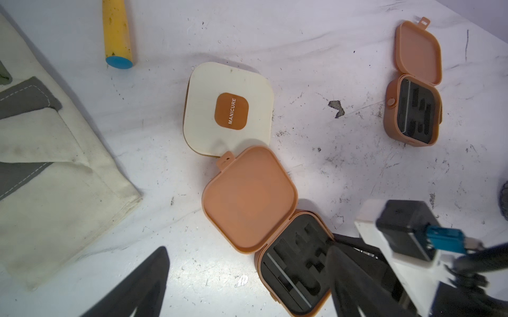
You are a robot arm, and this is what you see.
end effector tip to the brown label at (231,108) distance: 16.5 centimetres
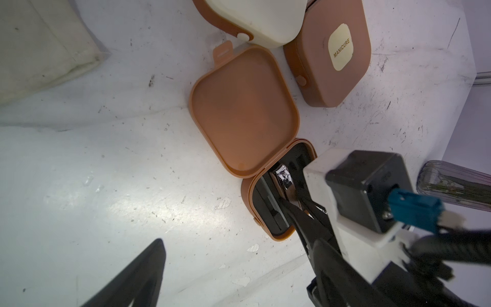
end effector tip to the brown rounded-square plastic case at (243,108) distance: 12.4 centimetres
